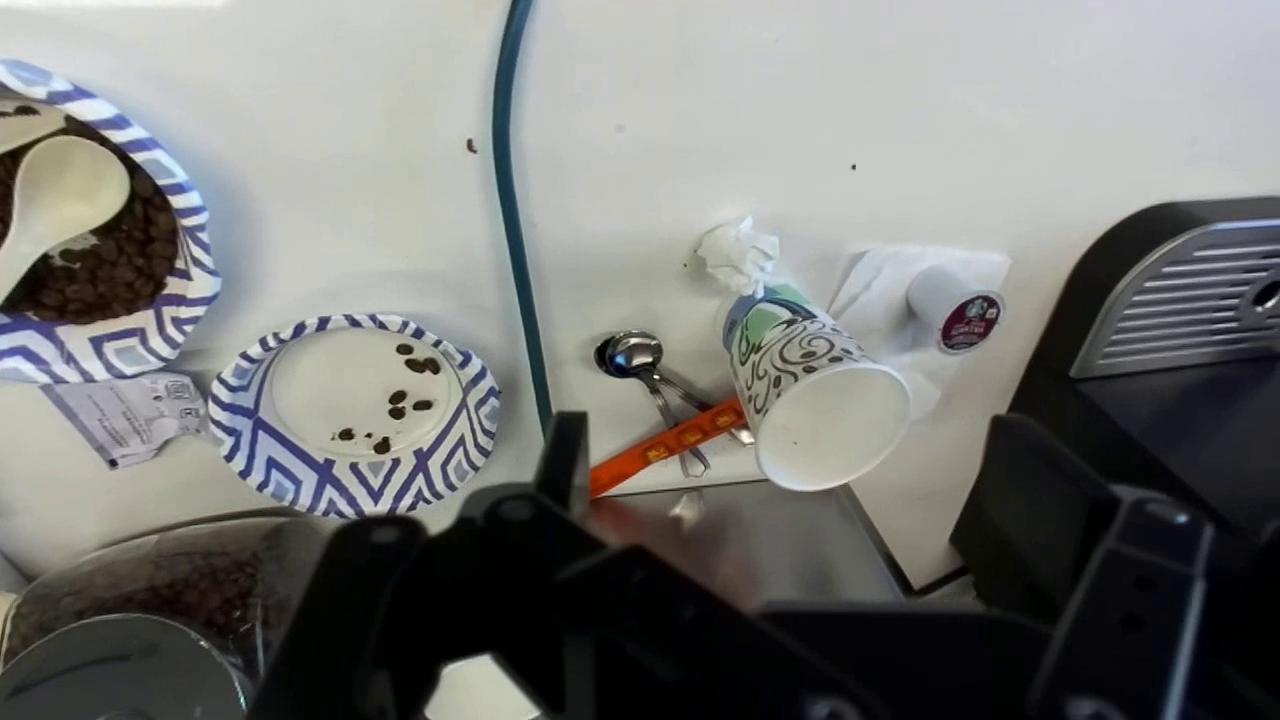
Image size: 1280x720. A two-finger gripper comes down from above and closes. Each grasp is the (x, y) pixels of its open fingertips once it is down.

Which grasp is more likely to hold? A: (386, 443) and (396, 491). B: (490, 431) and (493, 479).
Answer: A

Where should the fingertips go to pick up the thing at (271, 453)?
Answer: [[197, 378], [290, 386]]

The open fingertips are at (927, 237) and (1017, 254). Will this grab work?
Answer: No

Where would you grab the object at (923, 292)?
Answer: [[903, 336], [987, 260]]

